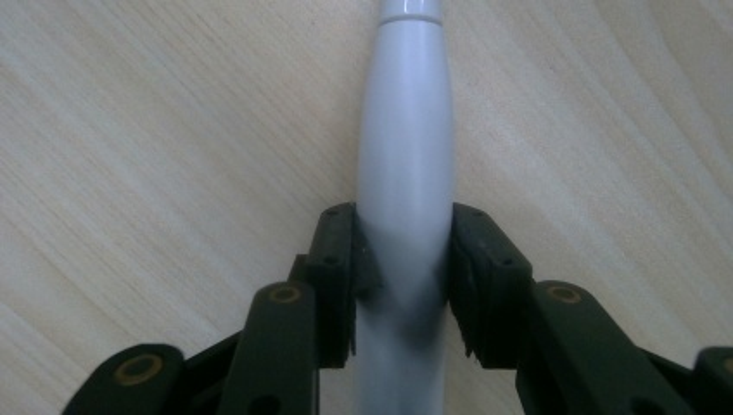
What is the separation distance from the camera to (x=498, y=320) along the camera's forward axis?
0.07 metres

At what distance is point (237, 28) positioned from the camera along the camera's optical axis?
110mm

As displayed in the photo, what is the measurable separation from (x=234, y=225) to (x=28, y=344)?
0.08 metres

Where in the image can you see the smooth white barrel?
[407,173]

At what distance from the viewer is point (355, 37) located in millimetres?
110

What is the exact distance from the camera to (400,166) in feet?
0.27

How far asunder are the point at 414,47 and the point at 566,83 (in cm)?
5.8

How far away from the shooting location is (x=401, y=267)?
85 mm

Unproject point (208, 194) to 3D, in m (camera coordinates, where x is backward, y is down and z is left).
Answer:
(-0.118, -0.004, 0.049)

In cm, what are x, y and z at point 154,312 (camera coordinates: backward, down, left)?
(-12.5, 3.5, 7.0)

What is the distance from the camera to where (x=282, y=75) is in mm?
112

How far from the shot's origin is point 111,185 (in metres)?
0.12

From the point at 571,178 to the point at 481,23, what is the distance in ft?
0.18

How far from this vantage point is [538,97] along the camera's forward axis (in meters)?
0.11

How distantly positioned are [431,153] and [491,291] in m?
0.03
